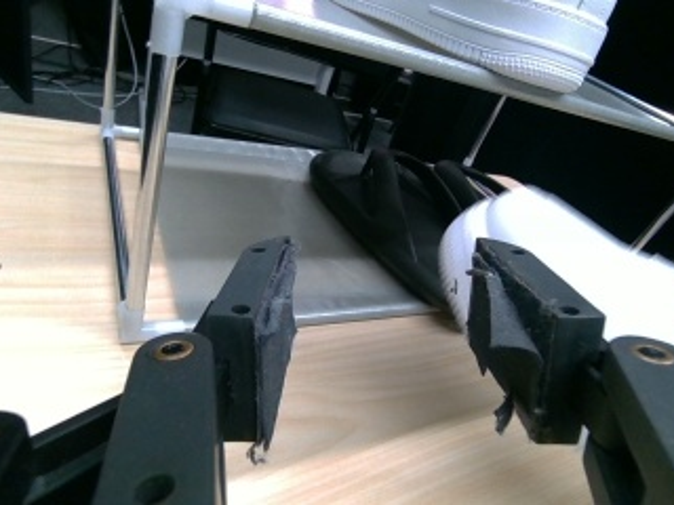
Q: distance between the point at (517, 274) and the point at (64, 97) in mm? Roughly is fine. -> 2098
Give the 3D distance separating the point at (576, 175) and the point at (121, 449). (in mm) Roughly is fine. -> 1229
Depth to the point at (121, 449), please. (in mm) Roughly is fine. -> 52
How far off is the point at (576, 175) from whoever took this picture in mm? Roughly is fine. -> 1100
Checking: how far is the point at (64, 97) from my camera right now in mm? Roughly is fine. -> 1775
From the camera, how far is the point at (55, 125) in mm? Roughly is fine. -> 427
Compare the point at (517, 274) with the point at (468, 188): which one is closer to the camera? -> point at (517, 274)
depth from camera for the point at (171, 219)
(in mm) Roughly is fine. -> 363
